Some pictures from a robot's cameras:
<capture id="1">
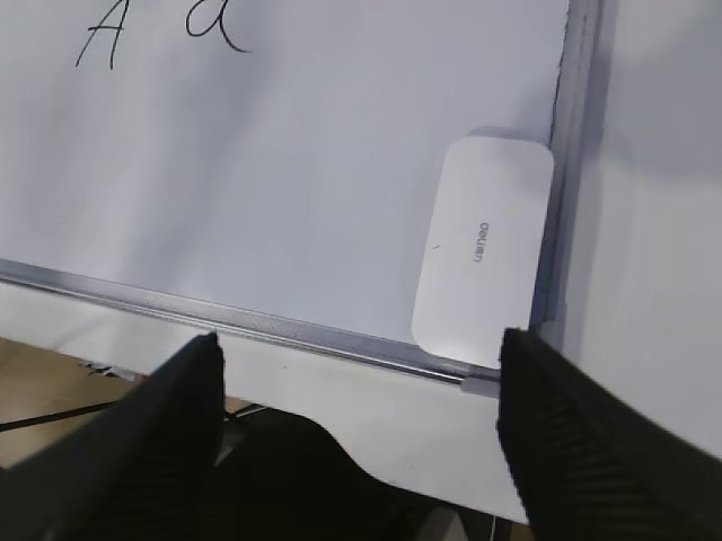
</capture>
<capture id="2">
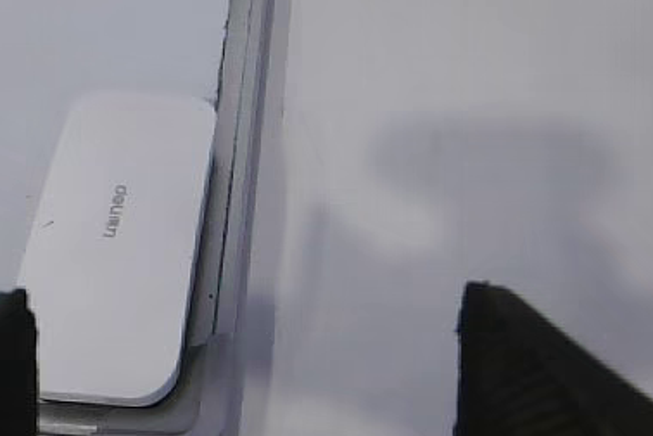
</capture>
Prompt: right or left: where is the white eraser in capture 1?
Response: Right

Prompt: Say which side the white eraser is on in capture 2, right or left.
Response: Left

